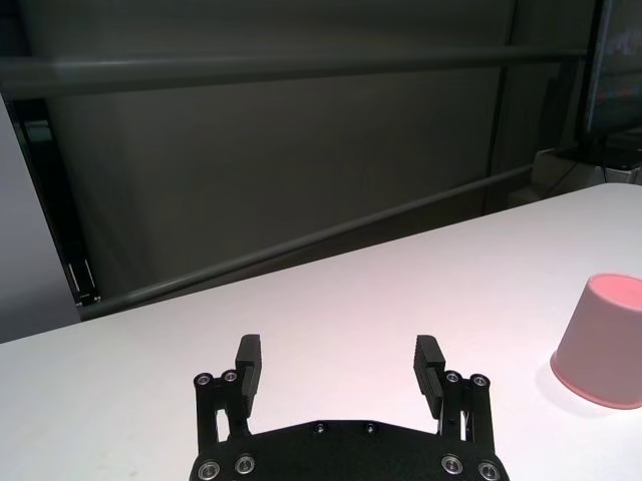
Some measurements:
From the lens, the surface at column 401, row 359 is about thirty-four centimetres away.
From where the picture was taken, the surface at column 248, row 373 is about fifteen centimetres away.
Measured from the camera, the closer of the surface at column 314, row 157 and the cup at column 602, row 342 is the cup at column 602, row 342.
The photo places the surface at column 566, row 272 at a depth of forty-seven centimetres.
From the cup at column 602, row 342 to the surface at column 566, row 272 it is twenty-two centimetres.
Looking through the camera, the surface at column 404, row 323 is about thirty-nine centimetres away.
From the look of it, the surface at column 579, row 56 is one hundred twenty-two centimetres from the camera.
